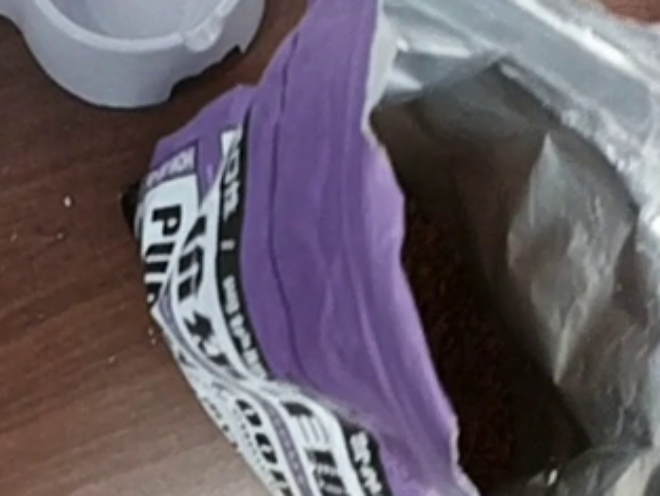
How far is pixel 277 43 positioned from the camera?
45.4cm

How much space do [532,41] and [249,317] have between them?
0.321ft

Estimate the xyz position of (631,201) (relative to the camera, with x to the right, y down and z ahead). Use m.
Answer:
(0.091, -0.015, 0.202)

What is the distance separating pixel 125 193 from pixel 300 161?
0.295 meters

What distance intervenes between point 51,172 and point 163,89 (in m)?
0.085

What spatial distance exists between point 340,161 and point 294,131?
28 mm

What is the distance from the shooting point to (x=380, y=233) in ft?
0.374

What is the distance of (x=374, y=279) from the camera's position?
118 millimetres

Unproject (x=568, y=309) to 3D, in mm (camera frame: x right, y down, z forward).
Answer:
(85, 21, 243)

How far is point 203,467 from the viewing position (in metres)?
0.404

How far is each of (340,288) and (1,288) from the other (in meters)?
0.327

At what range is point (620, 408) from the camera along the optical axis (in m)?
0.213

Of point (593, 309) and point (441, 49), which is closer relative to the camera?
point (441, 49)

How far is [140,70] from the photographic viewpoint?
394mm

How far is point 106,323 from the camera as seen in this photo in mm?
403

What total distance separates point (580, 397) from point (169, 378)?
9.93 inches

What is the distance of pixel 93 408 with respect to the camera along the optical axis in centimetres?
39.4

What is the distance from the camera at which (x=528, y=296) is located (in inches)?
10.40

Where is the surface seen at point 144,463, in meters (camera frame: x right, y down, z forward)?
(-0.109, 0.127, 0.396)
